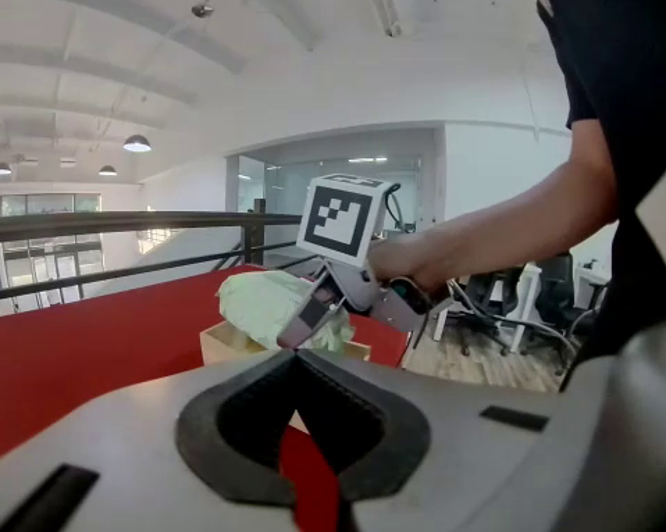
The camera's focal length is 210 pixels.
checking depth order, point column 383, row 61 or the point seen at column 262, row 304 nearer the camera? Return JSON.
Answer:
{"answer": "point seen at column 262, row 304"}
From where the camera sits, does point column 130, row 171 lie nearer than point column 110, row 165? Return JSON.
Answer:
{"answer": false}
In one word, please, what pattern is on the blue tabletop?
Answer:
Red
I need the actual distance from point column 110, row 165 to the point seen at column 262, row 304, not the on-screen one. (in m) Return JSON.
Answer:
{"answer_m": 7.25}
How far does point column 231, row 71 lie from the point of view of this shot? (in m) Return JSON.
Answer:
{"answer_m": 2.50}
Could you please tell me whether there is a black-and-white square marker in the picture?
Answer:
Yes, there is a black-and-white square marker in the picture.
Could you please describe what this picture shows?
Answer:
A person's arm reaches in holding a handheld device with a square marker on it, near a light wooden box with pale green crumpled material on a red surface, in a bright room with railings and office chairs.
